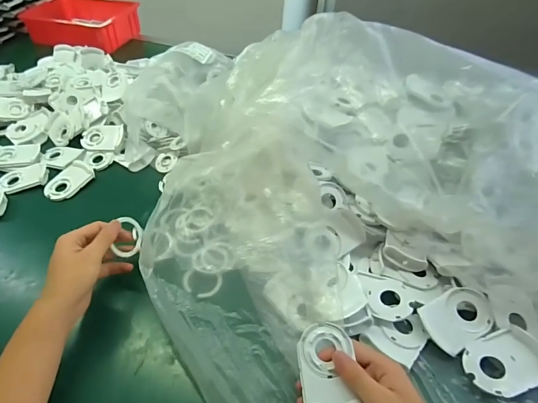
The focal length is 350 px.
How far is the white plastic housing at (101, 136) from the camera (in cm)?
67.5
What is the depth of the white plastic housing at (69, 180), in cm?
61.1
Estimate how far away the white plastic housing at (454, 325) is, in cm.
41.6
